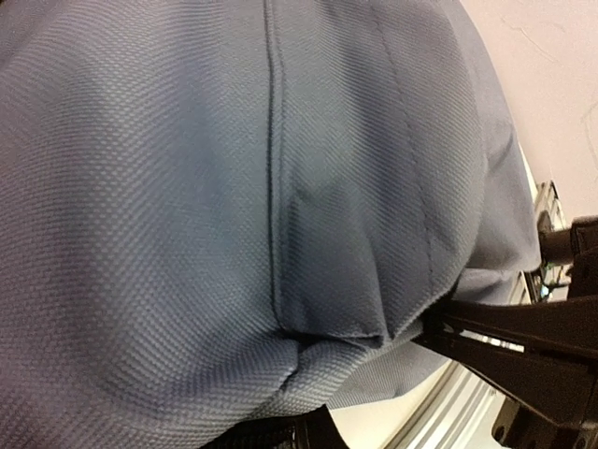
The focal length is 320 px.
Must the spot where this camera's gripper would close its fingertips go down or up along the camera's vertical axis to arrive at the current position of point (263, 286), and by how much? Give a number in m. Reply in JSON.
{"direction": "up", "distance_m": 0.034}

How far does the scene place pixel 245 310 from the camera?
0.078m

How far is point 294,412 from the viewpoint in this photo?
6.8 cm

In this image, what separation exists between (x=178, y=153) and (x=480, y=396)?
1.269 ft

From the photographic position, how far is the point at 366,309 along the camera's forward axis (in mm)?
79

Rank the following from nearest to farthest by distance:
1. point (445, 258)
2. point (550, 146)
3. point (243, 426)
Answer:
point (243, 426), point (445, 258), point (550, 146)

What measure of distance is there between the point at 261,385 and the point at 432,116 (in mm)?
88

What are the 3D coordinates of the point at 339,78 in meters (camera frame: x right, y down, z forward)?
(0.016, -0.046, 0.097)

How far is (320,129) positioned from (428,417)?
28.5 cm

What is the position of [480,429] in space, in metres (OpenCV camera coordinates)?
(0.224, 0.248, 0.271)

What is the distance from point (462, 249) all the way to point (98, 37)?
11.1 cm

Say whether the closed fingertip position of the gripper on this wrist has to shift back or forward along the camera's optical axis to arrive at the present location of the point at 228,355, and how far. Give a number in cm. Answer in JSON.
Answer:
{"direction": "back", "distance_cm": 2.4}

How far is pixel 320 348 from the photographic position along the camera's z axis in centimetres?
7.8

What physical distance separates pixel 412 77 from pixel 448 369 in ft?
0.974

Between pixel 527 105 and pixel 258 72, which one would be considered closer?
pixel 258 72

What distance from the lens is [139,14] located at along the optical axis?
0.063 meters

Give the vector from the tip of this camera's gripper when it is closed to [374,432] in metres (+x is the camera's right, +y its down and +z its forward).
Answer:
(0.069, 0.126, 0.124)

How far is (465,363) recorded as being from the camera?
3.72 inches

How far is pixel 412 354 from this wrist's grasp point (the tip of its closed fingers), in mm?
81

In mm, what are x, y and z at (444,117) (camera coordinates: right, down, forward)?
(47, -31, 86)

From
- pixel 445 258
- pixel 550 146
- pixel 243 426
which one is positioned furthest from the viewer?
pixel 550 146

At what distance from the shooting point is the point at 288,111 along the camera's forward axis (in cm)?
9.0

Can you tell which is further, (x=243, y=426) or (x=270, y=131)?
(x=270, y=131)

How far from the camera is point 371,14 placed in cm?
9.6

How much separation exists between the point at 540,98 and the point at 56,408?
28.42 inches

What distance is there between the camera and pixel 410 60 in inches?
3.57

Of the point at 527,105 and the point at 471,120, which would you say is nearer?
the point at 471,120
